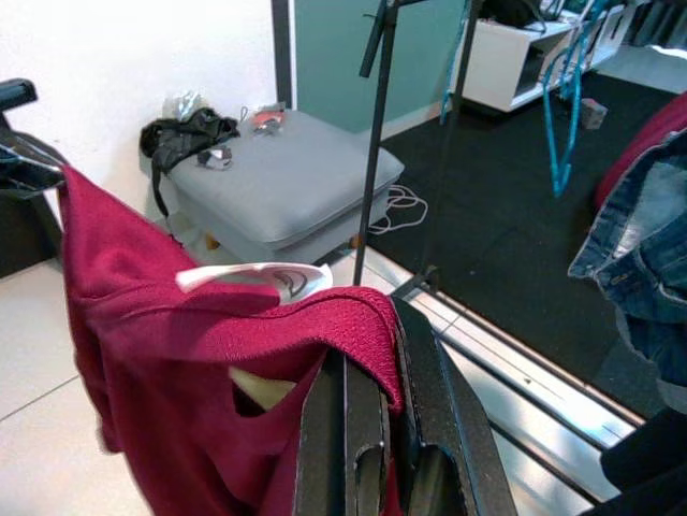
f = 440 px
Measured from the camera, the spot at [393, 321] is 8.5cm away.
Along the camera's viewing axis, the spot at [301, 436] is 6.6cm out.
The estimated depth of the spot at [425, 326] from the camera is 8.6cm.
